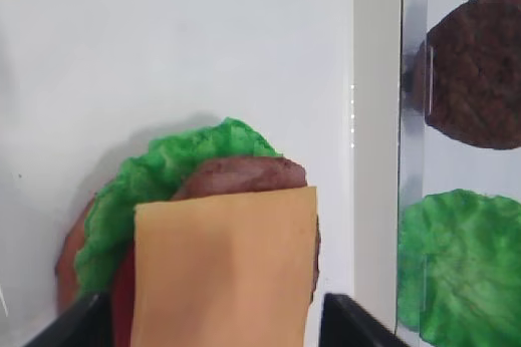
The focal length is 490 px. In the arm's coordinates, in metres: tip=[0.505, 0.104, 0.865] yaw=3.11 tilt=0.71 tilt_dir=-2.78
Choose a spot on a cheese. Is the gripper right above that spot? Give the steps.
Cheese: at (225, 261)
Where the gripper would land: (139, 279)
Error right in the image ≈ 0.033 m
Error up in the image ≈ 0.001 m
Image right, in the arm's axes = (cos(yaw), sin(yaw)) = (cos(3.11), sin(3.11)) = (-1.000, 0.032)
Image up, in the arm's axes = (-sin(yaw), cos(yaw)) = (-0.032, -1.000)
Move = error right · image right + error up · image up = 0.033 · (-1.000, 0.032) + 0.001 · (-0.032, -1.000) = (-0.033, 0.000) m
Target = tip + move = (0.505, 0.104) + (-0.033, 0.000) = (0.472, 0.104) m
Distance to move = √((-0.033)² + 0.000²) = 0.033 m
Lined up (within 0.02 m)? 0.033 ≥ 0.02, so no
